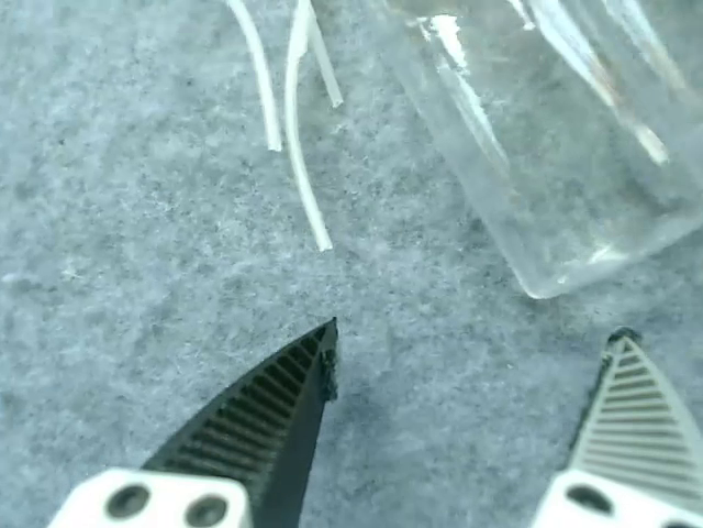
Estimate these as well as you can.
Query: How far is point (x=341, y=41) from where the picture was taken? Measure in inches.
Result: ~5.5 inches
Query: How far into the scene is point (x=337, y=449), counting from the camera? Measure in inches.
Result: ~5.3 inches
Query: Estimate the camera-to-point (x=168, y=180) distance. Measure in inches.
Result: ~5.6 inches
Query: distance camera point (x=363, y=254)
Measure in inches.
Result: ~5.3 inches
